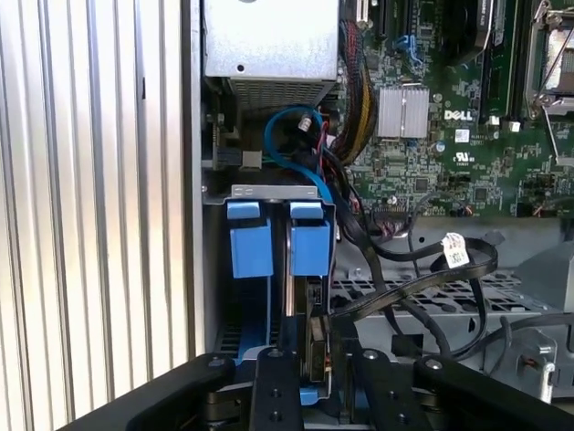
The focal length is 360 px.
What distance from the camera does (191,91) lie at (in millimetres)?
164

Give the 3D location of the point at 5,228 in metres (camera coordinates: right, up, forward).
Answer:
(-0.259, -0.012, 0.327)

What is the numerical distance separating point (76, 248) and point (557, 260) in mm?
409

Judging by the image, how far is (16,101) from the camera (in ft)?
1.030

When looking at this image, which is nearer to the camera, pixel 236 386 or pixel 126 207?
pixel 236 386

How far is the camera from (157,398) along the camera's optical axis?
89 millimetres

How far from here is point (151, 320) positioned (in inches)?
13.81

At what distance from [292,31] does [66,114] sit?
0.251m

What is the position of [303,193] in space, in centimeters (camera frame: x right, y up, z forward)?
(0.8, 1.2, 18.7)

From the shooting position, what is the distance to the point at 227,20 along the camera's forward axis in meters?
0.165

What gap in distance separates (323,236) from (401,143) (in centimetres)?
17.3

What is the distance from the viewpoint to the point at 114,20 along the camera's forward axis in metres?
0.314

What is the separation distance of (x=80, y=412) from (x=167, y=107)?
31.4cm

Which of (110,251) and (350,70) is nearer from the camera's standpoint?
(350,70)

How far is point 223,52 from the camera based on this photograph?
6.55 inches

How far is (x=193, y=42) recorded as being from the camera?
6.30 inches

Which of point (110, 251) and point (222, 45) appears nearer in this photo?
point (222, 45)
